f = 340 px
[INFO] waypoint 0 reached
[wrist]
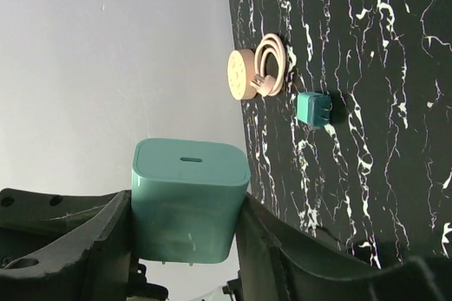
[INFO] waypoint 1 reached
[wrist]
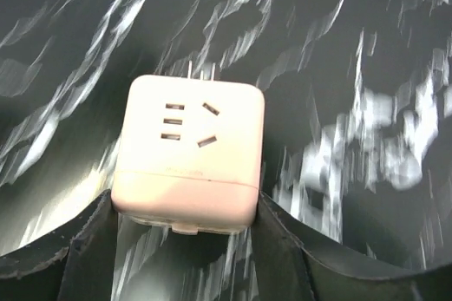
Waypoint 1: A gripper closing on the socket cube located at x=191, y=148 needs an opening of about 54 millimeters.
